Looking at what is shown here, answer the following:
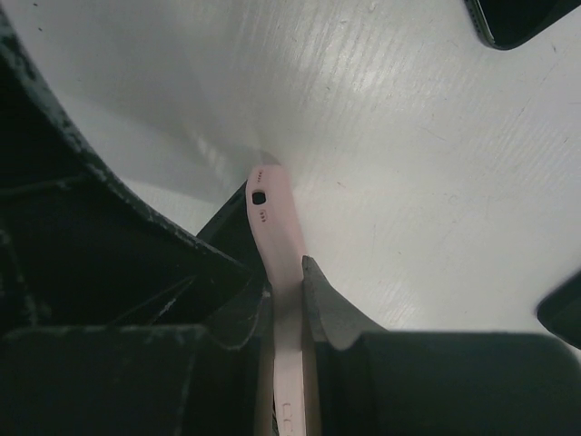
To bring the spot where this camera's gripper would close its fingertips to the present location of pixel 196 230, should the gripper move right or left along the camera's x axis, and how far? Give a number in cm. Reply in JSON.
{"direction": "left", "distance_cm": 4.9}

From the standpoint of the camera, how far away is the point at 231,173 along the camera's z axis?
0.173 meters

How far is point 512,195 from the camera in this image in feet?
0.635

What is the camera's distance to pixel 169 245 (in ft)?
0.308

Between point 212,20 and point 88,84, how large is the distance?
5.8 centimetres

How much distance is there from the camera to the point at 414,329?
0.812 ft

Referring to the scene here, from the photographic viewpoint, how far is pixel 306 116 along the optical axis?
0.528ft

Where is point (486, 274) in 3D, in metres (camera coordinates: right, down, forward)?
(0.124, 0.033, 0.225)

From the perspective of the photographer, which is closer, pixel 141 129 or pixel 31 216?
pixel 31 216

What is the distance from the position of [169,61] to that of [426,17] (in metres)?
0.106

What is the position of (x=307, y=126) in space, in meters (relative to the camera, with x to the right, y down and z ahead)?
(0.007, -0.044, 0.164)

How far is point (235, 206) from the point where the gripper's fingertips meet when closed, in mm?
33

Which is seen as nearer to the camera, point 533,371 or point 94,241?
point 533,371

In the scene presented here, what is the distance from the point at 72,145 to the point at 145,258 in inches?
1.28

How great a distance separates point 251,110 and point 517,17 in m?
0.114

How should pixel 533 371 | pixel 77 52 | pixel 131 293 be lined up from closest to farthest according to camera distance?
pixel 533 371
pixel 131 293
pixel 77 52

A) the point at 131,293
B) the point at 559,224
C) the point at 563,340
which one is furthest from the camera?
the point at 563,340

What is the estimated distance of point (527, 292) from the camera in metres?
0.237

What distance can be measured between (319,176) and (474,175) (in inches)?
3.25

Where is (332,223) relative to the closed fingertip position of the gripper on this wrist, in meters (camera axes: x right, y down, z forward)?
(0.024, -0.017, 0.044)

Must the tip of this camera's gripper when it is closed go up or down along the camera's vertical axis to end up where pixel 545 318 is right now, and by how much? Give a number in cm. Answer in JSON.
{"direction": "down", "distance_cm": 5.0}

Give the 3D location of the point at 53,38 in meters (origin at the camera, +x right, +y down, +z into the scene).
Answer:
(-0.093, -0.072, 0.136)

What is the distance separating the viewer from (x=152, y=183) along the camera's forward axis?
172mm

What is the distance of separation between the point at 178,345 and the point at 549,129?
8.10 inches

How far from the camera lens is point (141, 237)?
8.5cm

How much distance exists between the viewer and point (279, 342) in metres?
0.121
